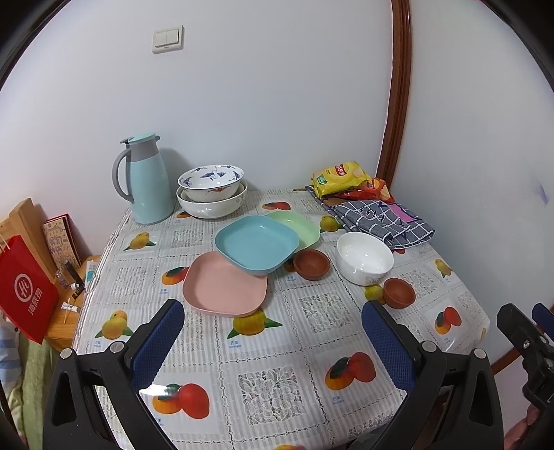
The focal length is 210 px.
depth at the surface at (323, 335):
30.5 cm
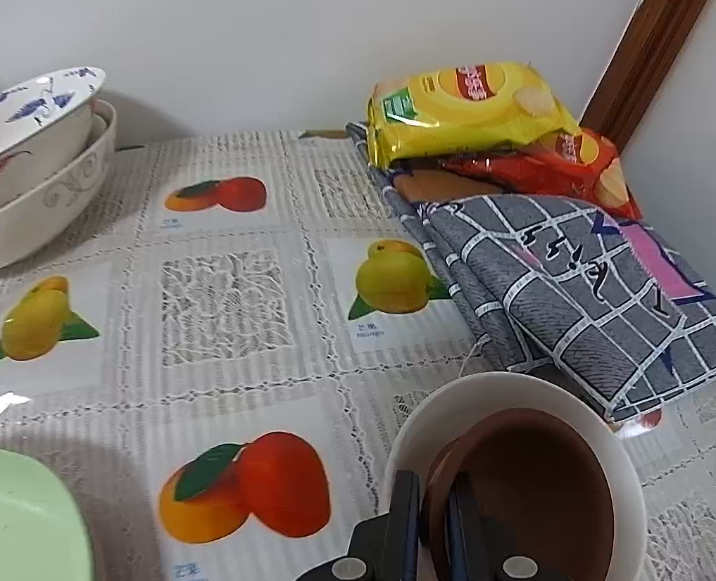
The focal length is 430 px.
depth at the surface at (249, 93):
40.7 cm
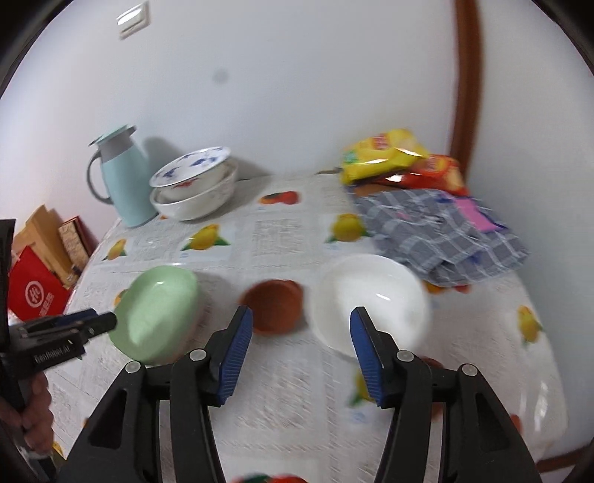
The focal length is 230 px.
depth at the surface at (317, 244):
35.3 cm
